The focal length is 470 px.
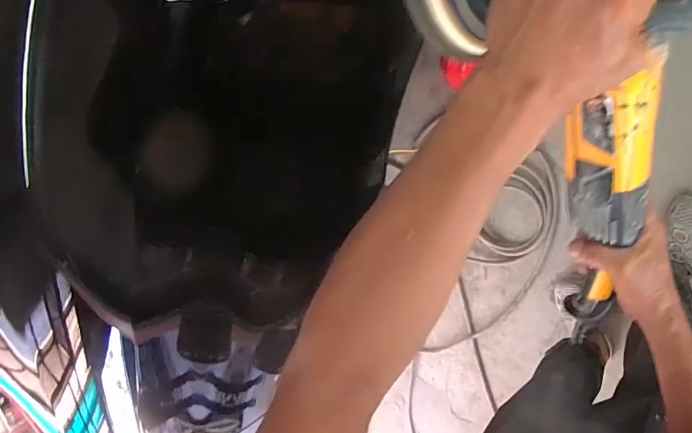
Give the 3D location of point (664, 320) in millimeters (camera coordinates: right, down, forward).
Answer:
(291, 95, 355)

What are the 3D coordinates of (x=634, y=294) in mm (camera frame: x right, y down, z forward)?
(263, 70, 371)

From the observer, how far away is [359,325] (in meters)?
0.282

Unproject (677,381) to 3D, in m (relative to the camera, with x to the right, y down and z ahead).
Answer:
(0.298, 0.151, 0.333)

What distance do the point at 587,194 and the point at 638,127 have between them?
0.077m

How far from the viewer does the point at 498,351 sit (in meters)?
1.444

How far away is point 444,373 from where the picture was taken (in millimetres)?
1605

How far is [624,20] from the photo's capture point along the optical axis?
0.198 metres

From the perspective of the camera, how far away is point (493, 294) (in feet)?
4.498

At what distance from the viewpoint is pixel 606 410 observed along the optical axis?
0.547 metres

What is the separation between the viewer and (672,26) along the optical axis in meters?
0.208

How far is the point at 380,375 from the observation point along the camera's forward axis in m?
0.287

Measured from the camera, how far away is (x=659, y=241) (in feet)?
1.222
